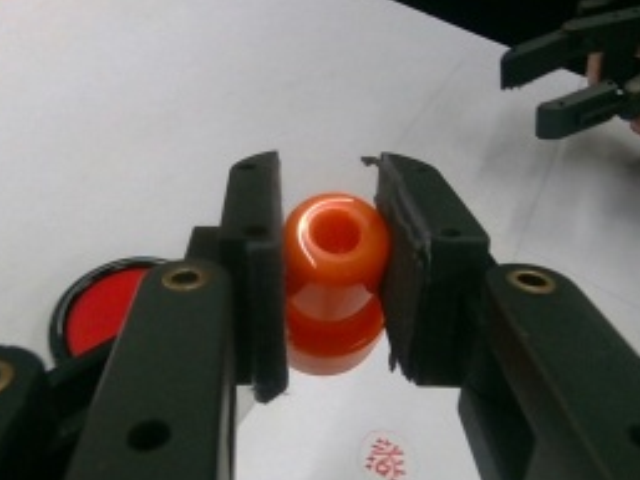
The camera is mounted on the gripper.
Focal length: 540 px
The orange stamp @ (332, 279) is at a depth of 9.7 cm.
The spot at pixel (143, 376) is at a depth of 5.7 cm.
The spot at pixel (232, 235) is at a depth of 8.1 cm.
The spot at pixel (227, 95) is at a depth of 34.7 cm.
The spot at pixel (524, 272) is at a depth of 8.0 cm.
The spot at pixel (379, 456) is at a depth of 20.7 cm.
